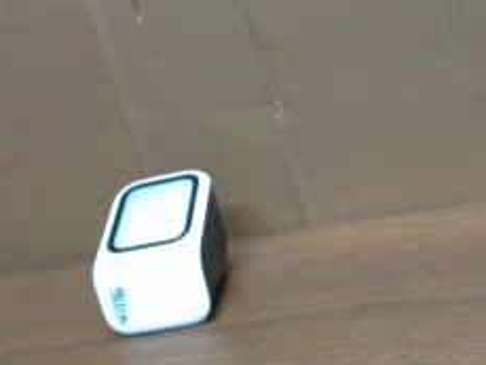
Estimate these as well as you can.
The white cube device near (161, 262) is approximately 10.7 cm in width.
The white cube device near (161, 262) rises 8.7 cm from the table.
